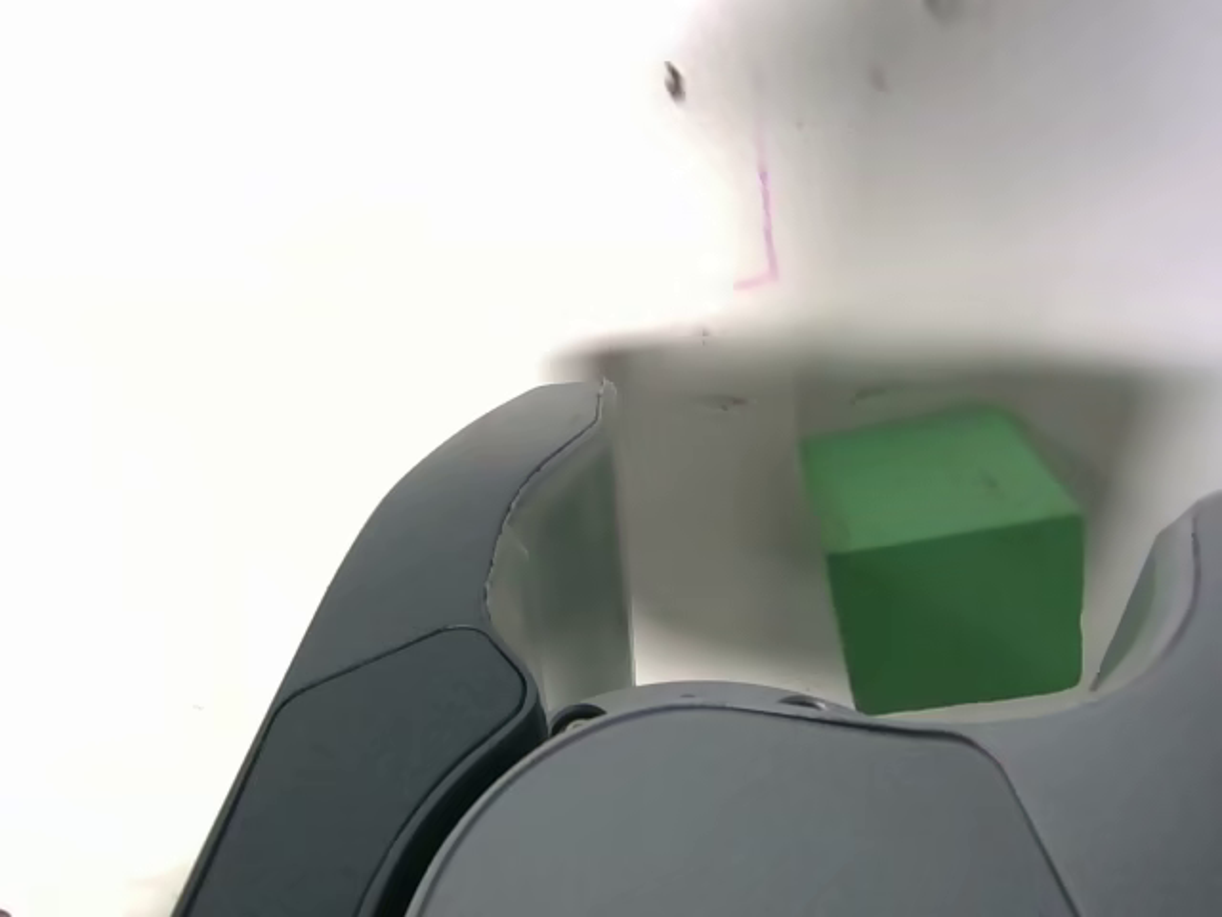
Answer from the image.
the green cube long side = 5.3 cm
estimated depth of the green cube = 11.2 cm
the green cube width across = 3.7 cm
